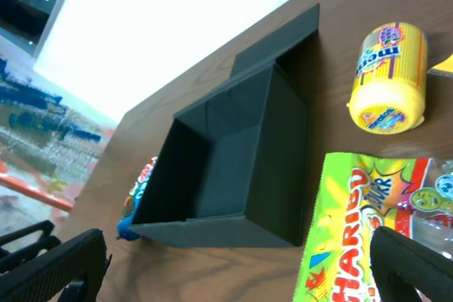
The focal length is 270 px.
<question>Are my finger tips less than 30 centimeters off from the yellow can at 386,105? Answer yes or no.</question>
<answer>yes</answer>
